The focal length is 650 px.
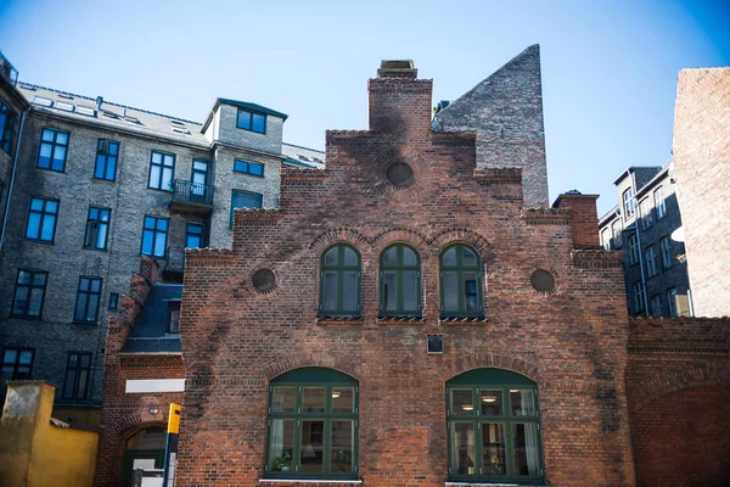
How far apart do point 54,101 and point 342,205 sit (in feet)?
77.7

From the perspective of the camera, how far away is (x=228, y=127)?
33.6m

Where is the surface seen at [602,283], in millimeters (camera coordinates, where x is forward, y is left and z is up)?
(14305, -5267, -876)

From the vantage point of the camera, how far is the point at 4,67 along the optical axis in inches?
1144

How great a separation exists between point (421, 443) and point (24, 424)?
9.17m

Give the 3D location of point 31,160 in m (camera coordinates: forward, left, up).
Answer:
(29.12, 15.06, 3.76)

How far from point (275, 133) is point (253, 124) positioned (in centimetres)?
127

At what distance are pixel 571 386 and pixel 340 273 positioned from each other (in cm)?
557

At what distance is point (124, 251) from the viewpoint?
3009 cm

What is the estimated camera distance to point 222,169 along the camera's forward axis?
1293 inches

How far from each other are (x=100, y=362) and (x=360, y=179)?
59.6ft

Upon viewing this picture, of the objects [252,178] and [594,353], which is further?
[252,178]

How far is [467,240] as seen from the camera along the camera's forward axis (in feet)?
48.5

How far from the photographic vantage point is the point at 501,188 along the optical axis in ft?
49.5

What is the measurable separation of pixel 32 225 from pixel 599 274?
24430 mm

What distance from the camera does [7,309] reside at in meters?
27.0

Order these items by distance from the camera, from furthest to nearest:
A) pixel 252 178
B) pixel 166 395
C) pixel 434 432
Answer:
pixel 252 178 → pixel 166 395 → pixel 434 432

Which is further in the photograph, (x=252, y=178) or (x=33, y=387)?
(x=252, y=178)

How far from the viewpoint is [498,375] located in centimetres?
1382

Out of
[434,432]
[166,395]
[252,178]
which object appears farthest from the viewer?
[252,178]

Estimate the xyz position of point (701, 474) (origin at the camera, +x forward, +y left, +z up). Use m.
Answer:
(13.65, -7.11, -4.87)

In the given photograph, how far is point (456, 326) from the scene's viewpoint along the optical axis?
1416 cm

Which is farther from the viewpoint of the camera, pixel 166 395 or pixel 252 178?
pixel 252 178
